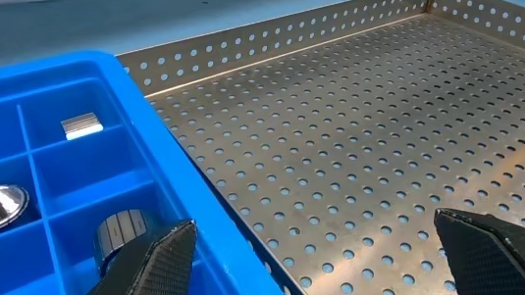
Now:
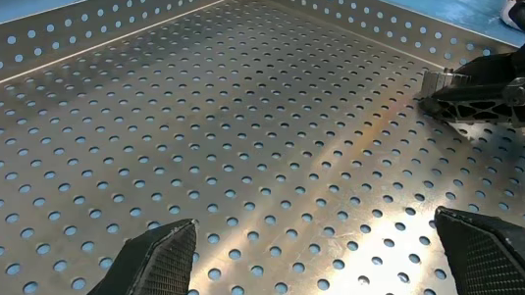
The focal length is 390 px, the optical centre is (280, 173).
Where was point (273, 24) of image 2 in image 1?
[456, 43]
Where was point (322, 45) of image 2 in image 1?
[505, 66]
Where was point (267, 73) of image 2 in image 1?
[454, 85]
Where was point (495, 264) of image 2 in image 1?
on the gripper
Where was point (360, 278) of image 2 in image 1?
out of view
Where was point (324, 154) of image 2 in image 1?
[512, 159]
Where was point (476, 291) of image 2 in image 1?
on the gripper
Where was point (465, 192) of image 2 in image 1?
out of view
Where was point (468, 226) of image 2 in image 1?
on the gripper
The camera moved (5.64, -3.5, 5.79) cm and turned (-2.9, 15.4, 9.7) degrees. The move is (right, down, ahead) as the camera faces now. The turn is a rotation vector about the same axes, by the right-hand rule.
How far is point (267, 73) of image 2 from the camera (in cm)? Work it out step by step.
In image 1: (454, 85)
Lens distortion: small
With the camera's turn undone = (454, 85) rotated by (2.9, -15.4, -9.7) degrees = (324, 53)
Parallax in x = 324 − 267 = 57 px
Pixels from centre = 324 − 280 = 44 px
Depth = (focal length × move right − pixels from centre × move ahead) ÷ parallax = (390 × 5.64 − 44 × 5.79) ÷ 57 = (2199.6 − 254.76) ÷ 57 = 1944.84 ÷ 57 = 34.1 cm
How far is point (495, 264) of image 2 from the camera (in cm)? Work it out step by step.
In image 1: it moves with the camera, so can't triangulate
Depth by eye ≈ 7.7 cm
